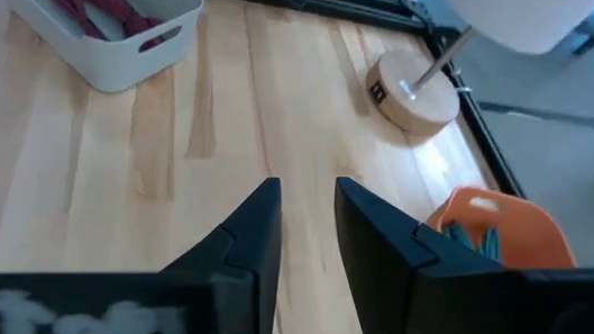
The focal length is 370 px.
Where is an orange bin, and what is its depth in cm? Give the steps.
Position in the image: (533, 242)
Opposite edges: (449, 199), (575, 263)
Span in the image = √((575 − 449)² + (263 − 199)²) = 141 px
Physical span ≈ 14.2 cm
Distance = focal length × physical span / span in the image = 370 × 14.2 / 141 = 37.3 cm
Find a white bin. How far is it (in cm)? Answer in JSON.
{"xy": [109, 62], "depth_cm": 34.2}
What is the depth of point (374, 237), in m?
0.080
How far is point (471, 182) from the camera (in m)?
0.506
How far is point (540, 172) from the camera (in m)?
2.069
